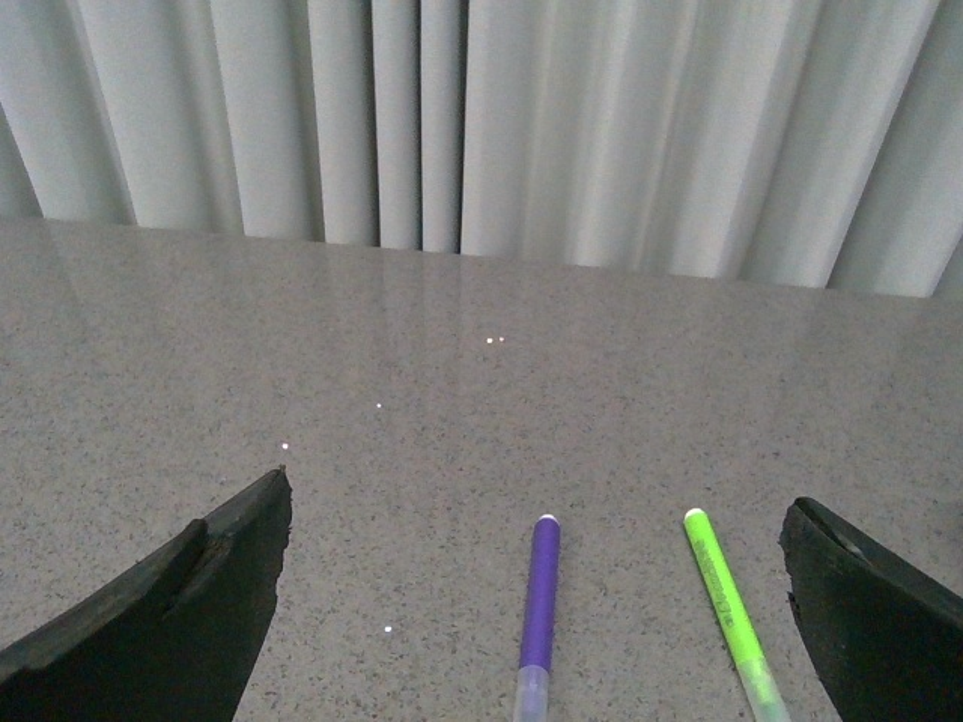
Straight-line range from the fingertips to the purple pen @ [537, 600]: 240 millimeters.
Straight-line range from the fingertips to the green marker @ [729, 609]: 268 millimeters.
